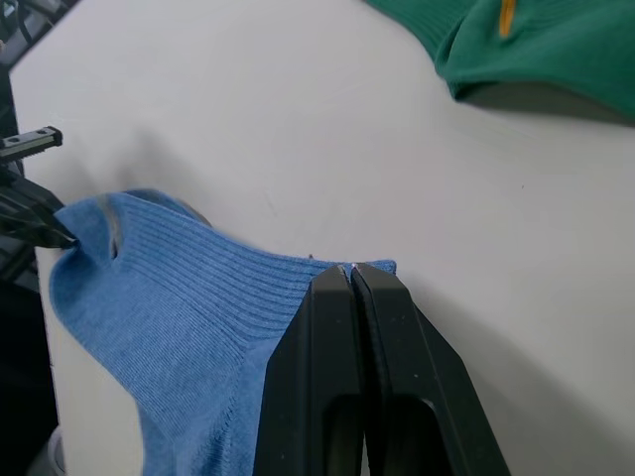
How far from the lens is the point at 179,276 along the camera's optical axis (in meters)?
0.181

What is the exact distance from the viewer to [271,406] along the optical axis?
0.061m

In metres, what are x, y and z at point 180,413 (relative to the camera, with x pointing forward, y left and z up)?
(0.143, 0.051, -0.066)

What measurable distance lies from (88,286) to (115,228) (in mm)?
35

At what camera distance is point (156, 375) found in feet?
0.513

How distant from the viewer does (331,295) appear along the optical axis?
2.94 inches

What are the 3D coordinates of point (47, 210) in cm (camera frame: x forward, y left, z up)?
(22.4, 15.8, 1.5)

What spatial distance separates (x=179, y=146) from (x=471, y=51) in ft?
0.665

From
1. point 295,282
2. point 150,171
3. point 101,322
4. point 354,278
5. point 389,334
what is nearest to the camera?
point 389,334

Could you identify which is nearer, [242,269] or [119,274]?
[242,269]

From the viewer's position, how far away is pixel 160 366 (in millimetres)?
157

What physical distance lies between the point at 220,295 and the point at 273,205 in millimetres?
66

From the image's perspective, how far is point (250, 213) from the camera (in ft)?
0.704

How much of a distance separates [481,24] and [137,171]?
24.9 cm

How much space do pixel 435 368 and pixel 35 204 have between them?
24.5 centimetres

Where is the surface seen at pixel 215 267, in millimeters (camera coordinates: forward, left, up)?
(171, 45, -14)

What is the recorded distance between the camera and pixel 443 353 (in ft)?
0.216

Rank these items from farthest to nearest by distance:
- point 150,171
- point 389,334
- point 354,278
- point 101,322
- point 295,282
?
point 150,171 > point 101,322 > point 295,282 > point 354,278 > point 389,334

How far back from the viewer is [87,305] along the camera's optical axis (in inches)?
8.04

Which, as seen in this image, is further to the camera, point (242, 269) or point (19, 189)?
point (19, 189)

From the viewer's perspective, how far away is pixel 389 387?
0.059m

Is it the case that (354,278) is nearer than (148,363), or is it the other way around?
(354,278)
